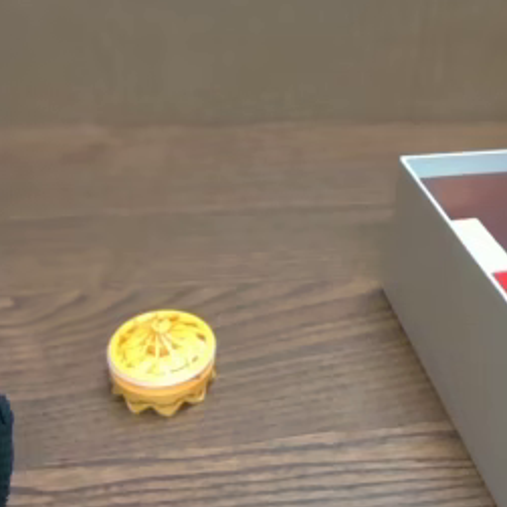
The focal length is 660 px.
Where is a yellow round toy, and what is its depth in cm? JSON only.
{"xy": [164, 342], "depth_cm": 32.1}
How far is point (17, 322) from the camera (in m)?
0.360
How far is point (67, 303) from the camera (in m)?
0.376
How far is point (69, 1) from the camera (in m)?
0.535
